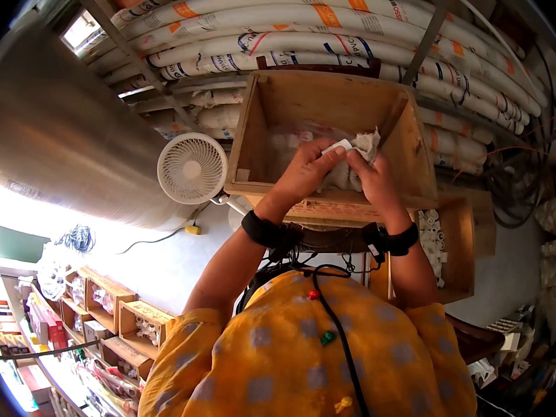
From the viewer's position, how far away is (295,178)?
0.982ft

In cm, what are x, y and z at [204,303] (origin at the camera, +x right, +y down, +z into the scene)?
(-11.0, 14.1, 28.3)

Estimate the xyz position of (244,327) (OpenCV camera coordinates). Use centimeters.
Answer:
(-4.0, 14.0, 22.2)

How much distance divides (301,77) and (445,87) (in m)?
0.655

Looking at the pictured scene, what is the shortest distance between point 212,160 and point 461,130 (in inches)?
58.33

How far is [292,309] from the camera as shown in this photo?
252 mm

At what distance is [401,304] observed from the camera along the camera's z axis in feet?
0.993

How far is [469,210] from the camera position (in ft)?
1.965

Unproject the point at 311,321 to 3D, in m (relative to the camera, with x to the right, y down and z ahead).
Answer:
(0.040, 0.136, 0.228)

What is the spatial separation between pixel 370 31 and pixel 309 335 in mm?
749

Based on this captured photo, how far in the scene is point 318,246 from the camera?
83.7 cm

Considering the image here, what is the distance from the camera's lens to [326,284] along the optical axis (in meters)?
0.328

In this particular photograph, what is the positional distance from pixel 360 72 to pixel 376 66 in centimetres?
5.9

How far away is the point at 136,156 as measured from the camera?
774mm

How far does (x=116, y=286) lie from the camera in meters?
1.270

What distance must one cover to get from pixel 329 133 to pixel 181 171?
0.455 m

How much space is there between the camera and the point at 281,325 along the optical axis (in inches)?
8.78

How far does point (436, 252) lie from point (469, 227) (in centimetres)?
19.2
